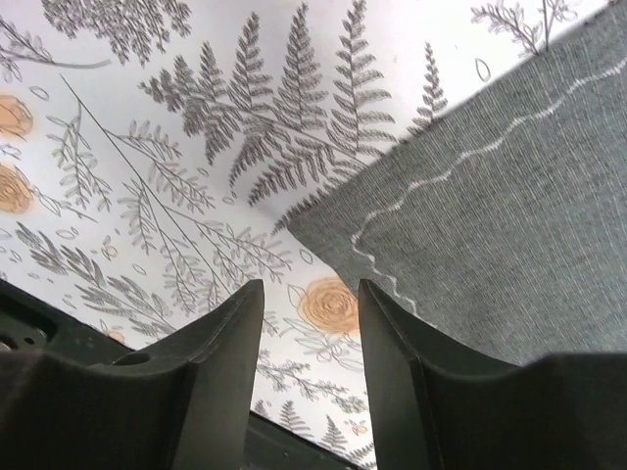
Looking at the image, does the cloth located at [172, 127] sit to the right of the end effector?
no
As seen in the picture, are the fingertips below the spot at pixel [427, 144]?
yes
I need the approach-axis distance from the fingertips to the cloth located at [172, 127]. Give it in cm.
5.7cm
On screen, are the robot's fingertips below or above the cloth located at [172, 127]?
below
